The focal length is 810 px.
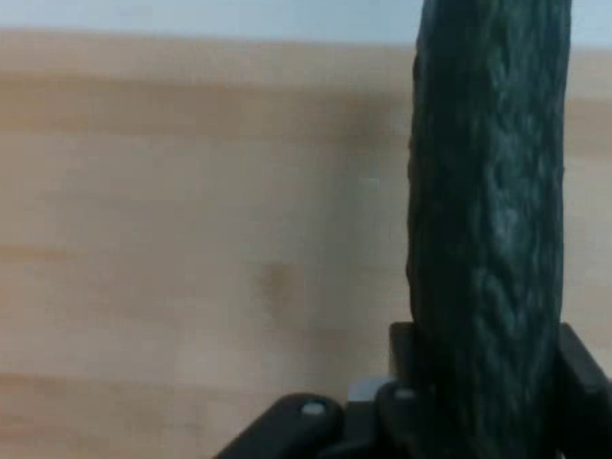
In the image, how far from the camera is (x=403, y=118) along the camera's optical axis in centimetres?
31.8

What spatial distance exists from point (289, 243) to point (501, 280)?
16.9 centimetres

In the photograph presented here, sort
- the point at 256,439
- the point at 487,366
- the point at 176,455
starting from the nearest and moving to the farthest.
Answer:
1. the point at 256,439
2. the point at 487,366
3. the point at 176,455

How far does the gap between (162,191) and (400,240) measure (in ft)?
0.308

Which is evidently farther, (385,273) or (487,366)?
(385,273)

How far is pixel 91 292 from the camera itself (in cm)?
31.5

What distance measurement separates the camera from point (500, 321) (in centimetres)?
14.7

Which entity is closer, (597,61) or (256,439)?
(256,439)

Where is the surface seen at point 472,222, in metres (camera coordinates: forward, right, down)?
(0.149, 0.031, -0.001)

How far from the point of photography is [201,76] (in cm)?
32.9

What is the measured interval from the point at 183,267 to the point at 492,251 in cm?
18.4

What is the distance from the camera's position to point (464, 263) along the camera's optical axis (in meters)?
0.149

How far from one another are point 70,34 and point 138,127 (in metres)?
0.051

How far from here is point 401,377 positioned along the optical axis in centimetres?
14.6

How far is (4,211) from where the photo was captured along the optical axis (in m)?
0.325

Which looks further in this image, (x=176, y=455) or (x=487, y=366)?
(x=176, y=455)

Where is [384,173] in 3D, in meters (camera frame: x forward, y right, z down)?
(0.313, 0.030, -0.022)

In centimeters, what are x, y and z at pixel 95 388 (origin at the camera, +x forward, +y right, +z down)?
(30.7, -7.7, 5.8)

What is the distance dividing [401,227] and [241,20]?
0.360ft

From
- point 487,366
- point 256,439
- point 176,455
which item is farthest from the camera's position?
point 176,455

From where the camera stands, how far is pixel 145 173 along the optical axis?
1.057ft

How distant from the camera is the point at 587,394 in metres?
0.139

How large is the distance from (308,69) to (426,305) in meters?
0.190
